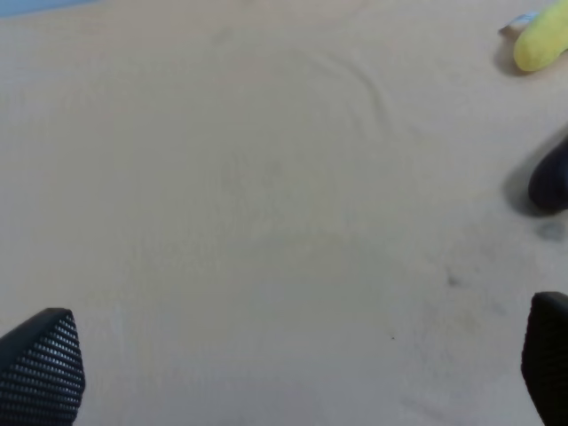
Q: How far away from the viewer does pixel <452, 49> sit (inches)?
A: Around 21.6 inches.
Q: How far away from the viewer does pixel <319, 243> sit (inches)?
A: Around 16.6 inches.
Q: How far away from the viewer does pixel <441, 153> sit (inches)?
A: Around 18.5 inches.
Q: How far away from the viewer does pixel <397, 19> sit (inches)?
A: Around 22.7 inches.
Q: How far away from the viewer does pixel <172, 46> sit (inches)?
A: Around 22.1 inches.
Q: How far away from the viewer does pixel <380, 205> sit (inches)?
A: Around 17.4 inches.
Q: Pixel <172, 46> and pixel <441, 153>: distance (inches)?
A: Somewhere around 11.6 inches.
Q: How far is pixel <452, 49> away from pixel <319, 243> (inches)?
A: I get 10.5 inches.
